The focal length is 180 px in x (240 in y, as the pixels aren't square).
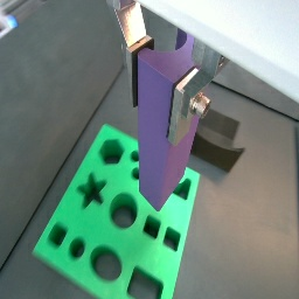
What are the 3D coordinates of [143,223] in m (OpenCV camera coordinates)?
(-0.005, 0.100, 0.333)

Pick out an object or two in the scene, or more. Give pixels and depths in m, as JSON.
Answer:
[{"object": "tall purple column", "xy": [158, 140], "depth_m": 0.162}]

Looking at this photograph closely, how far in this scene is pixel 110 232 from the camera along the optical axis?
0.32m

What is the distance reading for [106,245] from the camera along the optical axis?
313 mm

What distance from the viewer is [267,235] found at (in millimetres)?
392

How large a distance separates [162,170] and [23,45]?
365 millimetres

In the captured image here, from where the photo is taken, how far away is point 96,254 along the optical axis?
0.33 m

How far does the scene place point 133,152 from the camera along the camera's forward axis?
1.314 ft

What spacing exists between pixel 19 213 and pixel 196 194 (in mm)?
368

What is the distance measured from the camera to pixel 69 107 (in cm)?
43.6

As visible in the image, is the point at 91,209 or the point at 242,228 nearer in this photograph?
the point at 91,209

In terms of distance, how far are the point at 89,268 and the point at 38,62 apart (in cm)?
32.7

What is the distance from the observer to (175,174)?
0.725 ft

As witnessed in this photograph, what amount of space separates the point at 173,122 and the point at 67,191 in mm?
286

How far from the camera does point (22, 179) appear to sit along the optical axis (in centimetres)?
35.4

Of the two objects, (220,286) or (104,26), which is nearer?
(220,286)

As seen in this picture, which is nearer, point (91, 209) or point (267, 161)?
point (91, 209)

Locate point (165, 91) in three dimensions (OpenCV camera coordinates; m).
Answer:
(0.013, -0.030, 0.126)
